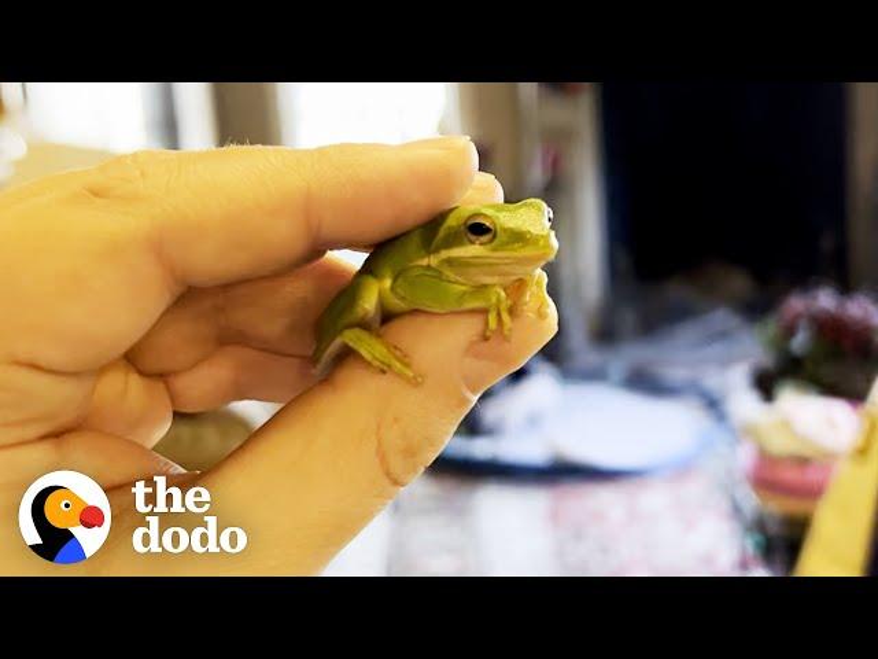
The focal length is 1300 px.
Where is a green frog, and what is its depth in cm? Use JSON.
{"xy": [442, 279], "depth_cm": 21.4}
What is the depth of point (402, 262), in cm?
21.7
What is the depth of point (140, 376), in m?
0.24
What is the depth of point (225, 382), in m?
0.25
